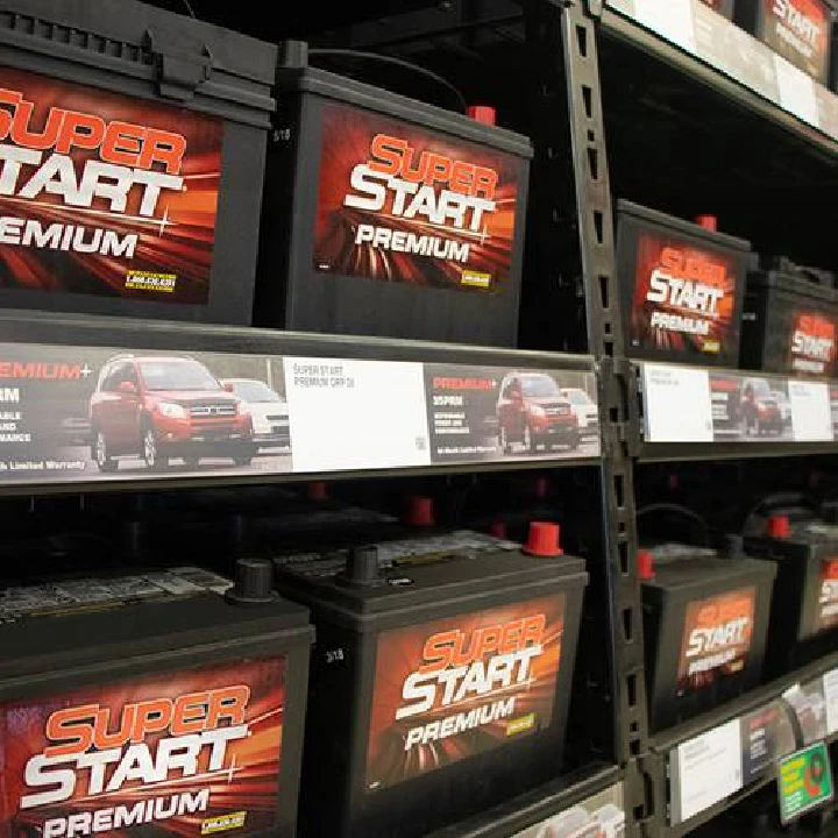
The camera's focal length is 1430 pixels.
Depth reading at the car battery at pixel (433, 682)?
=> 113.8 centimeters
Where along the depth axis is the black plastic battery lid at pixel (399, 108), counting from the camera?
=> 111.7 centimeters
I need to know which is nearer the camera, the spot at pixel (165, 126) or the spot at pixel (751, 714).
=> the spot at pixel (165, 126)
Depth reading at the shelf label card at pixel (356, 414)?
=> 103.3 centimeters
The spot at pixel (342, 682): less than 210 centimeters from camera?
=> yep
